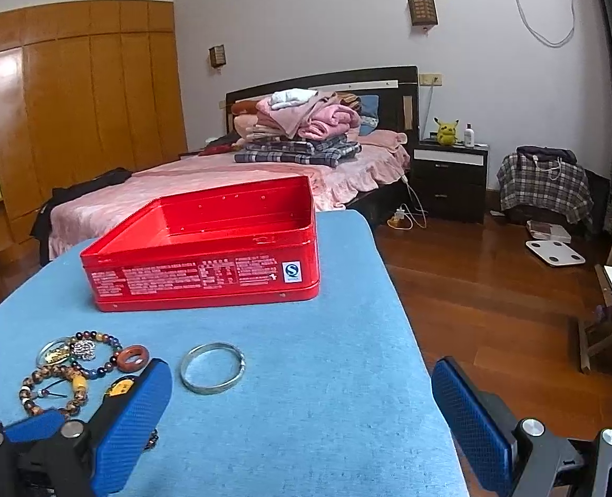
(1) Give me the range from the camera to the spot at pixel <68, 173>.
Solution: Approximately 8.3 feet.
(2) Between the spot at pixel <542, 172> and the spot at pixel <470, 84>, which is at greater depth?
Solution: The spot at pixel <470, 84>.
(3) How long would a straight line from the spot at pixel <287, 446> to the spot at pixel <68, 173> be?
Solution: Approximately 11.3 feet.
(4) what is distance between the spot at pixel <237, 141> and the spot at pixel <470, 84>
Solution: Approximately 6.2 feet.
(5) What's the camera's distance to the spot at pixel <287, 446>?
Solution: Approximately 0.5 feet.
